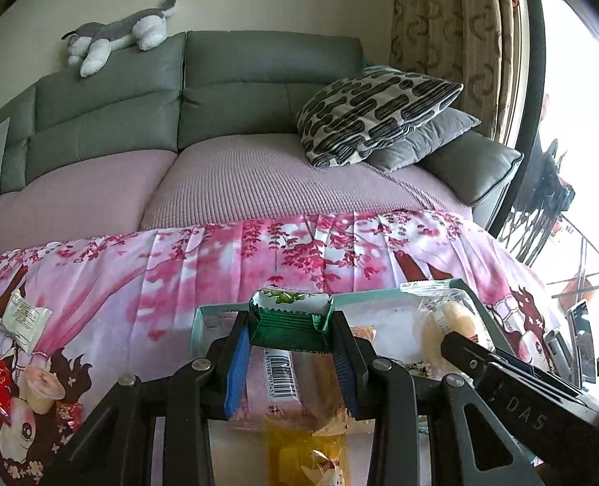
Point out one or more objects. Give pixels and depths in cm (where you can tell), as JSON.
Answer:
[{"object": "green snack packet", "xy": [289, 306], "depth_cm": 11.2}, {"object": "yellow packet", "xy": [302, 454], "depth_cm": 10.3}, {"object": "jelly cup", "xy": [43, 385]}, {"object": "sofa", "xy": [249, 76], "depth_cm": 78.8}, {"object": "pink floral cloth", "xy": [208, 267], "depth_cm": 27.2}, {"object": "cake", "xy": [448, 324], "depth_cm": 15.1}]

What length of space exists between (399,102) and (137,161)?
73.0 cm

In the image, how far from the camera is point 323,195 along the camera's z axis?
44.2cm

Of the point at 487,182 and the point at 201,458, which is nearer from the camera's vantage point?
the point at 201,458

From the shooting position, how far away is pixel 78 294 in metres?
0.209

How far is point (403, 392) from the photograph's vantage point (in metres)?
0.060

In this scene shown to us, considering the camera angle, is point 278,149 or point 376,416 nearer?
point 376,416

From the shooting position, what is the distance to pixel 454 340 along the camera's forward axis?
0.129 meters

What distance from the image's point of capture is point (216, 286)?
0.251 metres

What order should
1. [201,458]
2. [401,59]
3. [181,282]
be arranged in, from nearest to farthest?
[201,458]
[181,282]
[401,59]

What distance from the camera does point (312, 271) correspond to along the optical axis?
285mm

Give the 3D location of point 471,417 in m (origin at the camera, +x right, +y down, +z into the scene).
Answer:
(0.053, 0.052, 0.048)

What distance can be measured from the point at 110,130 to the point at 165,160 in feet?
0.962

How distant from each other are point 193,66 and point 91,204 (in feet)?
2.302

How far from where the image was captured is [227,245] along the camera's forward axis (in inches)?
12.04

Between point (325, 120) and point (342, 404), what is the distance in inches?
22.29

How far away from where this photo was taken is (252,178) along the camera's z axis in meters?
0.474

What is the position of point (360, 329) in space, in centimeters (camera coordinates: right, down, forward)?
(4.8, 6.7, 18.5)
